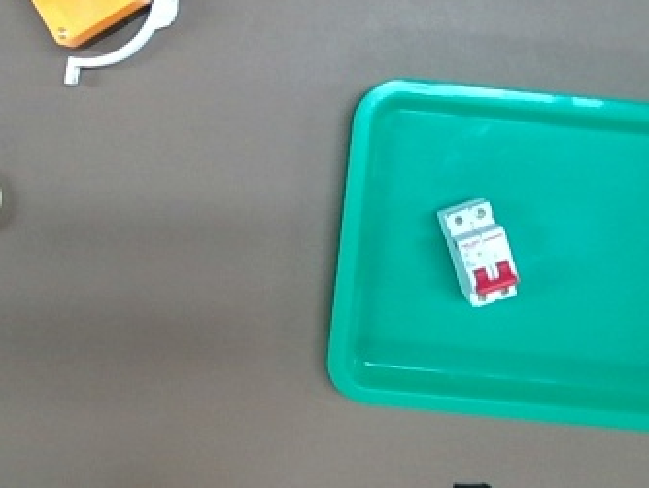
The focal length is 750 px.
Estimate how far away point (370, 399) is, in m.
0.618
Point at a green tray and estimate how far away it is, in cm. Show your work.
Location: (626, 304)
Edges: (537, 421), (569, 96)
Size in the image = √((569 − 537)² + (421 − 96)²) = 327 px
Actual size ≈ 26.4 cm
Depth = focal length × actual size / size in the image = 750 × 26.4 / 327 = 60.6 cm
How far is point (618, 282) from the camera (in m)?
0.623
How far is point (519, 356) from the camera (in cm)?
63.6
